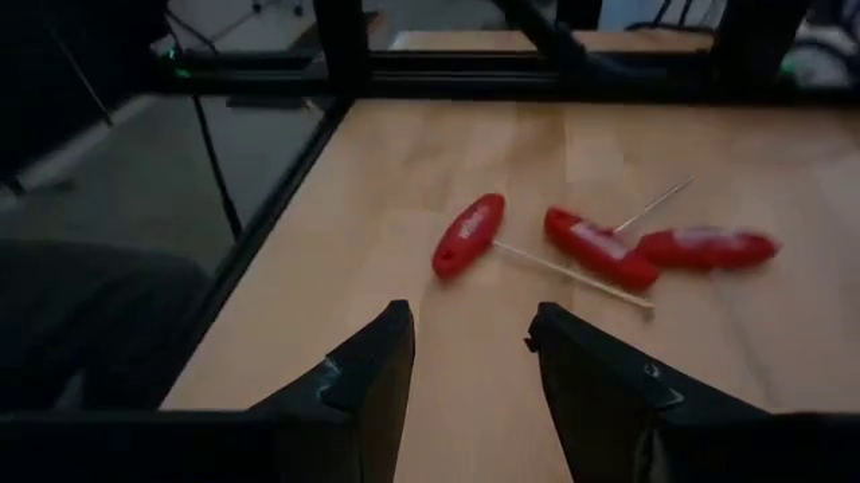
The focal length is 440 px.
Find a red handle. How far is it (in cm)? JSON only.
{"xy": [583, 240], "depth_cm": 26.3}
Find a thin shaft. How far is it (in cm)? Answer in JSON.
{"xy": [637, 301], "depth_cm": 24.4}
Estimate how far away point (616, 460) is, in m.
0.07
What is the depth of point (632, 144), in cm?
35.6
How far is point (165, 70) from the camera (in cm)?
48.1
